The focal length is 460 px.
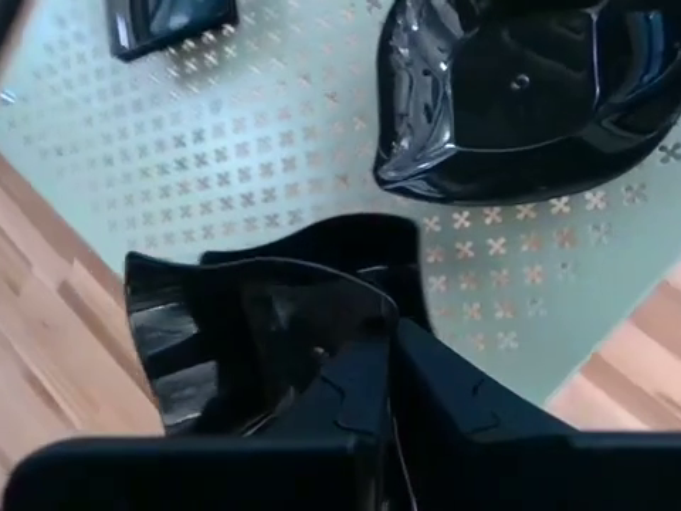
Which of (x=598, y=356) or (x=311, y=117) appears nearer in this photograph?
(x=311, y=117)

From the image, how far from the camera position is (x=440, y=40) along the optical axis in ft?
0.50

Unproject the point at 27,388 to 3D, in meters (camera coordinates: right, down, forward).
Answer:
(-0.328, 0.139, 0.484)

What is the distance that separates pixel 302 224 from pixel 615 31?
128 mm

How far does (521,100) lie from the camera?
142mm

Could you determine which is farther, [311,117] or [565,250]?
[311,117]

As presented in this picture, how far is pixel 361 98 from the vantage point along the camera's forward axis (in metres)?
0.19

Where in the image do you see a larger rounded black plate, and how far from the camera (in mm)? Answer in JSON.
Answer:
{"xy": [539, 85], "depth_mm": 140}

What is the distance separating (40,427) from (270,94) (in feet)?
1.52

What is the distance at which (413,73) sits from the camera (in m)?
0.15

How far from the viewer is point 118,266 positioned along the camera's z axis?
0.780 ft

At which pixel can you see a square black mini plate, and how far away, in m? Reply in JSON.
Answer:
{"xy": [170, 22], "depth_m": 0.206}

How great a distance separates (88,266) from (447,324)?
0.40 metres

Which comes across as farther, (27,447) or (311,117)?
(27,447)

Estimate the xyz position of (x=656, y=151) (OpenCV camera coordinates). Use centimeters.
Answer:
(10.2, -3.4, 14.6)

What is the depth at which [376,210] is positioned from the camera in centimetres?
18.6

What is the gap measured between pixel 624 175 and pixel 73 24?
0.28 m

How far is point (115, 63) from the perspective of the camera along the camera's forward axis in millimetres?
237

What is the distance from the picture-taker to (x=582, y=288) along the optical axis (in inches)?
6.09
